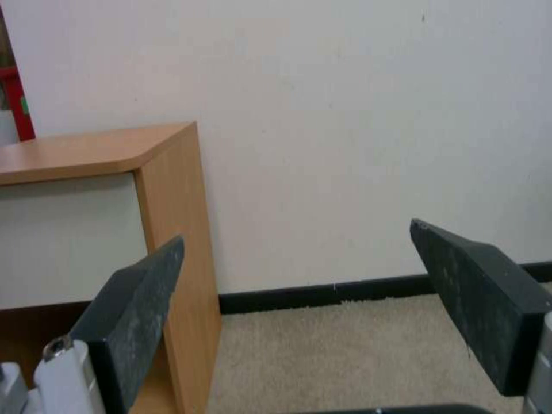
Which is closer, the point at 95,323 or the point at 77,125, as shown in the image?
the point at 95,323

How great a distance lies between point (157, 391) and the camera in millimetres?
571

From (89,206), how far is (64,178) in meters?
0.042

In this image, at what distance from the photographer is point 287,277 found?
2.840 feet

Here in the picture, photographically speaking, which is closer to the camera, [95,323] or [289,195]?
[95,323]

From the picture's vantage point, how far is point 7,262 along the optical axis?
422mm

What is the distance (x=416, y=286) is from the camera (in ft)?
2.953

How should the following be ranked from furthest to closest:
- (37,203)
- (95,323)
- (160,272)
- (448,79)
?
(448,79), (37,203), (160,272), (95,323)

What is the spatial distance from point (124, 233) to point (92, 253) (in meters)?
0.060

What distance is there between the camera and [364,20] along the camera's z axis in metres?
0.695

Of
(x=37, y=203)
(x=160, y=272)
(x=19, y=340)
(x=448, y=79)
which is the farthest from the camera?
(x=448, y=79)

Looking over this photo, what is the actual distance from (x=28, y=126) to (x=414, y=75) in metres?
1.126

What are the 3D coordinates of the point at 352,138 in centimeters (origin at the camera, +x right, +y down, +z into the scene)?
(20.4, -13.7, 76.6)

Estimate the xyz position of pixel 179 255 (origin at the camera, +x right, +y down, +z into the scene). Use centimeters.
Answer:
(-4.3, 1.6, 12.0)

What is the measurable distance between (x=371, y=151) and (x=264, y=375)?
530 millimetres

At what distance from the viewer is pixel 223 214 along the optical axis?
79.9 cm

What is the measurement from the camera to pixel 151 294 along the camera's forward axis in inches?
3.78

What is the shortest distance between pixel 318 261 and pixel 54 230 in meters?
0.647

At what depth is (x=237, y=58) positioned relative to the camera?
69.8 cm

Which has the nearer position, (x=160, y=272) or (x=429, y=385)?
(x=160, y=272)

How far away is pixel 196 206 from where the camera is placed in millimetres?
647

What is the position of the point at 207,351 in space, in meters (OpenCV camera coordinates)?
(-0.168, 0.261, 0.662)

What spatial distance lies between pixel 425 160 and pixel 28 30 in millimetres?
1041
